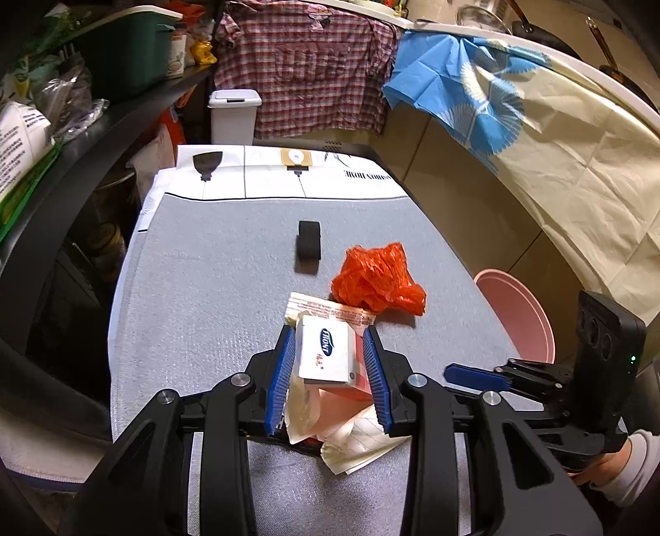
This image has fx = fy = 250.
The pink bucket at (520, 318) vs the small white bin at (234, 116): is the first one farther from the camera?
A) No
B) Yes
A)
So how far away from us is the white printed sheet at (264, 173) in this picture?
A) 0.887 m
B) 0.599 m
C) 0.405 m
C)
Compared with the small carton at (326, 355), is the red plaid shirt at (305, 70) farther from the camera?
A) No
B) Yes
B)
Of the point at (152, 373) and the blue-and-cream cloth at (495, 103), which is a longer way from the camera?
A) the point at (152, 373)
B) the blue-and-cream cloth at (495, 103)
B)
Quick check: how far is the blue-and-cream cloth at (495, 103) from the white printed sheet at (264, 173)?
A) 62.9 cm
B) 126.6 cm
A)
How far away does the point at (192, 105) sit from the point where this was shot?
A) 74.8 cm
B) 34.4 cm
A)
